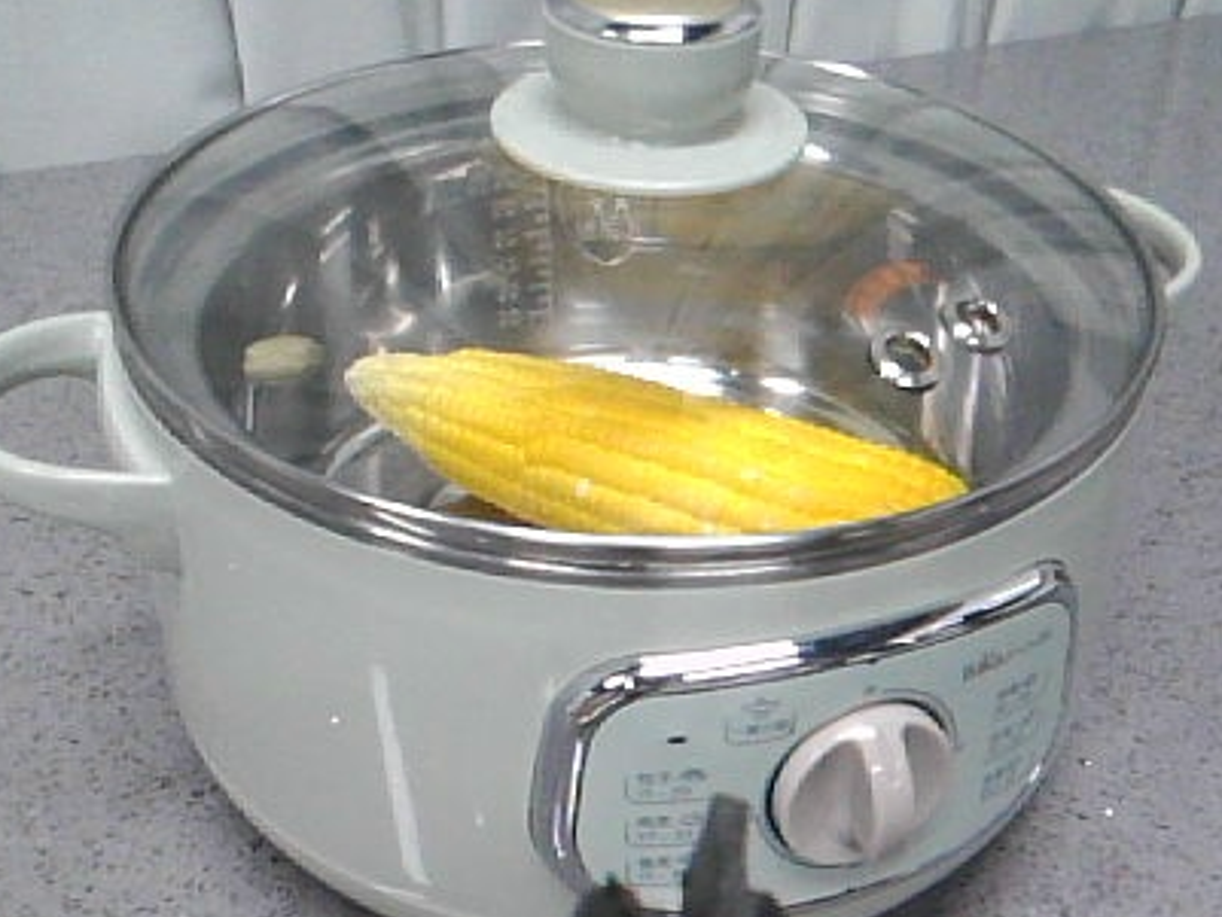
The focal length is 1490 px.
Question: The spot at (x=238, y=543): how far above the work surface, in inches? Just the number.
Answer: 4.7

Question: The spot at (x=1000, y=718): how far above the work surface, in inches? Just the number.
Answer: 3.3

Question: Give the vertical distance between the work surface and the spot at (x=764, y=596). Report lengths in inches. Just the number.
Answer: 5.0

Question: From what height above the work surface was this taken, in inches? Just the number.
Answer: 11.8

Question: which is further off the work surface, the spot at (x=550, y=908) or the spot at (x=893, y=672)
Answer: spot at (x=893, y=672)

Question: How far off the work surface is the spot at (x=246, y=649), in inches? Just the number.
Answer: 3.5

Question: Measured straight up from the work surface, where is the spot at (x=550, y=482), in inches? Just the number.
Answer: 3.1

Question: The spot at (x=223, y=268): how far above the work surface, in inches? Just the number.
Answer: 4.9

